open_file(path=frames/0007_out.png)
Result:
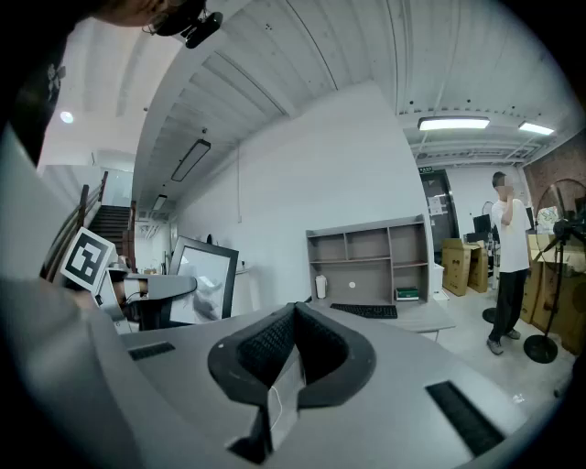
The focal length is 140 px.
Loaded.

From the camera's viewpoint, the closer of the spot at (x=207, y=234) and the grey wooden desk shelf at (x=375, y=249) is the grey wooden desk shelf at (x=375, y=249).
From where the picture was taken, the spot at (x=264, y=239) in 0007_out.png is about 1.5 meters away.
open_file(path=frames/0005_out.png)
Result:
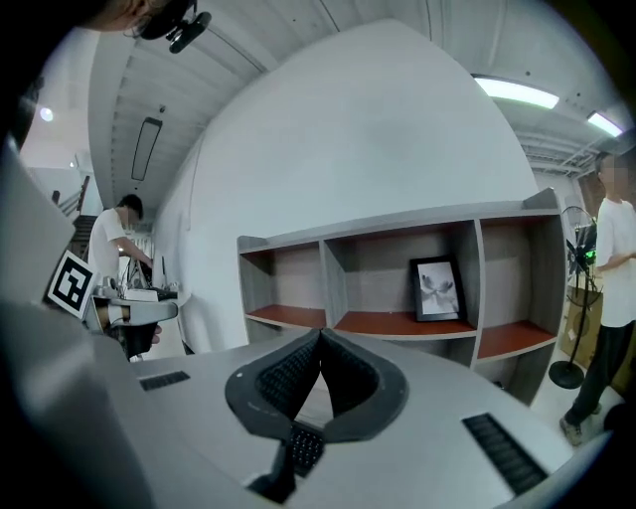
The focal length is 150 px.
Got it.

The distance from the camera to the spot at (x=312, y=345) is 0.1 meters.
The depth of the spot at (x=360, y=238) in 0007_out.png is 1.0 meters.
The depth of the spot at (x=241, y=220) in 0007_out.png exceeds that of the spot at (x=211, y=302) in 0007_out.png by 1.5 meters.
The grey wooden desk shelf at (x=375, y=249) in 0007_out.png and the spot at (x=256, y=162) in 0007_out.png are 1.7 meters apart.
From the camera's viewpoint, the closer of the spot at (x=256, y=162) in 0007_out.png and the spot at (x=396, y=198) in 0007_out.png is the spot at (x=396, y=198) in 0007_out.png.
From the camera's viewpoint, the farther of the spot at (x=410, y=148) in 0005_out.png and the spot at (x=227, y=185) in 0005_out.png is the spot at (x=227, y=185) in 0005_out.png.
